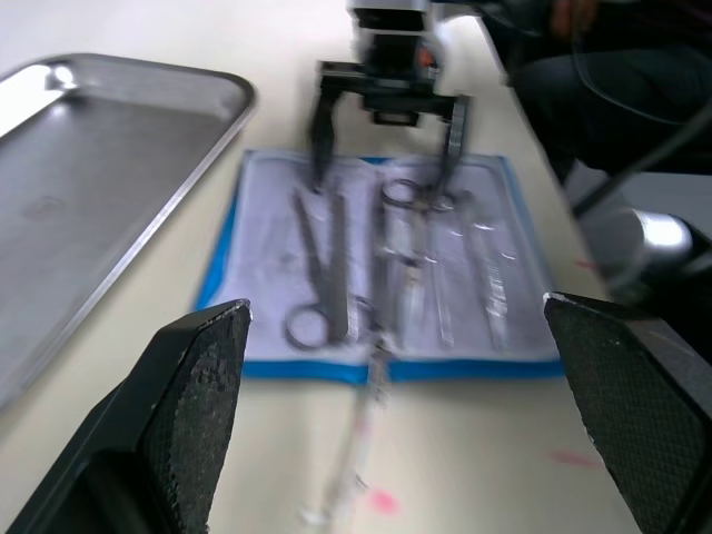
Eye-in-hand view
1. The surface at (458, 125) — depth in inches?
10.6 in
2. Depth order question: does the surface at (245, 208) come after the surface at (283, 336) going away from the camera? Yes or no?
yes
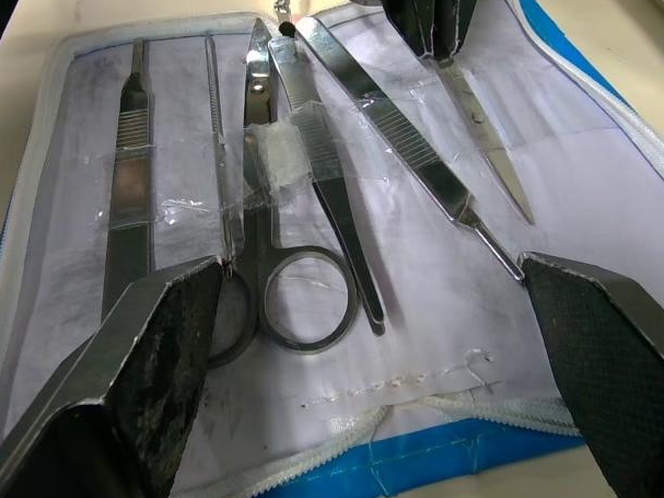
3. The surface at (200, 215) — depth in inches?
4.4 in
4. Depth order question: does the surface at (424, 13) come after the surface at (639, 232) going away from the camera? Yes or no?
yes
